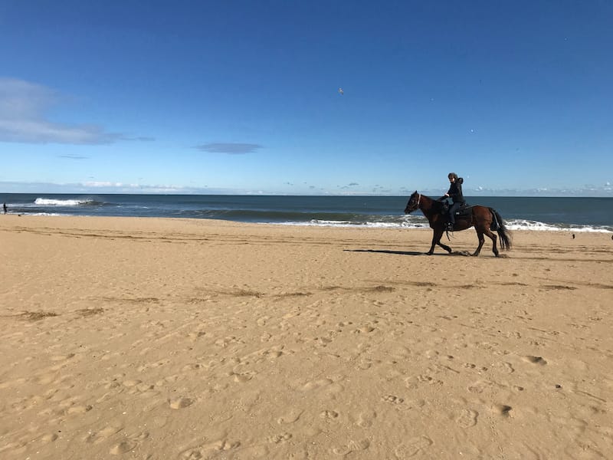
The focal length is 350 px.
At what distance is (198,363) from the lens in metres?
4.51

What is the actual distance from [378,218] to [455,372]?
107ft

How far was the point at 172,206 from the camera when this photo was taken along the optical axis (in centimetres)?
6519

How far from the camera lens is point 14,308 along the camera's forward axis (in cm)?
658

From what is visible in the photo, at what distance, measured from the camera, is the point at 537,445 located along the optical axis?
116 inches

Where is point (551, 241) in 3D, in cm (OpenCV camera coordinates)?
(1204, 58, 1725)

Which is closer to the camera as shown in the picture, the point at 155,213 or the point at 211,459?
the point at 211,459

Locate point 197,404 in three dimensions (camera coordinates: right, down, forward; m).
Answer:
(-1.12, 1.79, 3.60)

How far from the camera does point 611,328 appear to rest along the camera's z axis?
218 inches

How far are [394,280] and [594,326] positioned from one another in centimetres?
420

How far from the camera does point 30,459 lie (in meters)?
2.87

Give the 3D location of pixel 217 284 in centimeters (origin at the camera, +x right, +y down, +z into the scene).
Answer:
(-220, 135, 865)

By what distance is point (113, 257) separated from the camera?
1200cm

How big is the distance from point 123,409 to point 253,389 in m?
1.30

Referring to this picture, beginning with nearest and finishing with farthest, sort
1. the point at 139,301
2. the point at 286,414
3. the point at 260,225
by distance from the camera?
the point at 286,414 → the point at 139,301 → the point at 260,225

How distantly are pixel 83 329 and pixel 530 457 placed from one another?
20.1 feet

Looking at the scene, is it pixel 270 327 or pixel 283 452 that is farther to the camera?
pixel 270 327

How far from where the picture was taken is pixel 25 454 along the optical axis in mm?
2918

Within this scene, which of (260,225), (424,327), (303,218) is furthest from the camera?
(303,218)

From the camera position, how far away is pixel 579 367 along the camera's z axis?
4.25 metres

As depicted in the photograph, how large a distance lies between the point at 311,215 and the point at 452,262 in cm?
3189

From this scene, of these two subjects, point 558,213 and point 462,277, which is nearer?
point 462,277

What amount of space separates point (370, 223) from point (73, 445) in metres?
28.1
